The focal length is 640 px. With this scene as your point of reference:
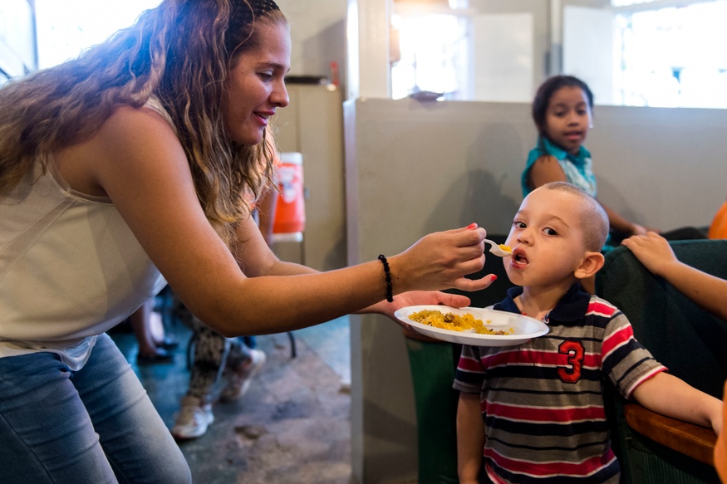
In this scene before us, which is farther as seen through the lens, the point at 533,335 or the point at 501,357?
the point at 501,357

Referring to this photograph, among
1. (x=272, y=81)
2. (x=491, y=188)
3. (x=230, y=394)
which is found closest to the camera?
(x=272, y=81)

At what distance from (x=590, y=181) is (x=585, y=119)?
0.23 m

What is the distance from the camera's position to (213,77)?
1102 millimetres

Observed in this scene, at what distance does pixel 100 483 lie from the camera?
1077 mm

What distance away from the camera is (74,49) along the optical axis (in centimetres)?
123

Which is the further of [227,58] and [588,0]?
[588,0]

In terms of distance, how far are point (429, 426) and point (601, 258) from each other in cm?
64

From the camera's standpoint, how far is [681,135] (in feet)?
8.99

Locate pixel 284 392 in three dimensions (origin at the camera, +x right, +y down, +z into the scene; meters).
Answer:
(-0.43, 0.82, 3.51)

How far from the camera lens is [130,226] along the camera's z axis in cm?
100

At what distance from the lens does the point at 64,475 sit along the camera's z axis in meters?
1.04

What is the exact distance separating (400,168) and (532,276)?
104 cm

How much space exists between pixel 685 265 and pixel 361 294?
0.84m

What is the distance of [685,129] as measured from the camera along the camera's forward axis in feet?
9.00

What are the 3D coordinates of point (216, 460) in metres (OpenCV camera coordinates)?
(-0.60, 0.89, 2.64)

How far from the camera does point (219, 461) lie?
2636mm

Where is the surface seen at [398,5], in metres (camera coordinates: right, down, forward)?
(0.37, -2.48, 6.71)

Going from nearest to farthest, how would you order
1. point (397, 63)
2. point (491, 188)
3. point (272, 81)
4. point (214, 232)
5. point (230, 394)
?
point (214, 232) < point (272, 81) < point (491, 188) < point (230, 394) < point (397, 63)

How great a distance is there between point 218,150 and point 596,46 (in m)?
6.22

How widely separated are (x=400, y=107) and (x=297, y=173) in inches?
107

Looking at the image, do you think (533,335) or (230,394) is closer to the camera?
(533,335)

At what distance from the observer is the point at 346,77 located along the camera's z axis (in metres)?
6.66
